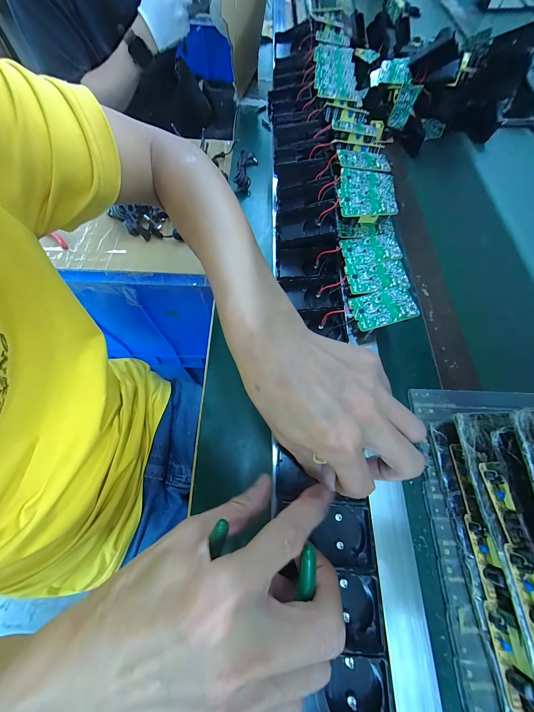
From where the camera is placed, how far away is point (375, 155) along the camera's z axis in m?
0.33

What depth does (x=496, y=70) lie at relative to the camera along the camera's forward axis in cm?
49.4

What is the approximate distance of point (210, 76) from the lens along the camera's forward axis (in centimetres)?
85.7

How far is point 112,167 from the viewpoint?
21.2cm

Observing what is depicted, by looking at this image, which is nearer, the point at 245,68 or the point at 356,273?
the point at 356,273

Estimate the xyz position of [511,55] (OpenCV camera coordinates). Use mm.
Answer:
(451, -553, 481)

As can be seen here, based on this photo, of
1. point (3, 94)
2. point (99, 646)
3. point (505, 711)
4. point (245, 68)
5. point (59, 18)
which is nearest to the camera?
point (99, 646)

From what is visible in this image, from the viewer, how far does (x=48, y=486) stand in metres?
0.28

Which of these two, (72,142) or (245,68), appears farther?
(245,68)

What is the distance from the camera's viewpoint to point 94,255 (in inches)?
16.93

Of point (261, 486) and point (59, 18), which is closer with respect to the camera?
point (261, 486)

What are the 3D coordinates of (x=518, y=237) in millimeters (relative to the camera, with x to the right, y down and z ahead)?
(429, -202, 446)

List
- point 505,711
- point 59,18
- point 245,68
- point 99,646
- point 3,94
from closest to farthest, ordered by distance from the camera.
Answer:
point 99,646, point 3,94, point 505,711, point 59,18, point 245,68

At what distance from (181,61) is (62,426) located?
995mm

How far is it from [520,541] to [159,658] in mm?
272

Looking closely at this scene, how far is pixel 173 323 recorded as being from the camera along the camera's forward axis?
0.55 meters

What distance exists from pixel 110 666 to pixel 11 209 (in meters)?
0.29

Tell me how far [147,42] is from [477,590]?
1.02 metres

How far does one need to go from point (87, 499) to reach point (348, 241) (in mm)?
424

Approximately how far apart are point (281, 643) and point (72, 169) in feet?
1.07

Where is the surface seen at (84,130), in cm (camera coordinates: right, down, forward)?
(-13.6, -16.9, 19.6)

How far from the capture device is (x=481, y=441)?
252 millimetres

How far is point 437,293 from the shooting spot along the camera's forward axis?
1.248 feet
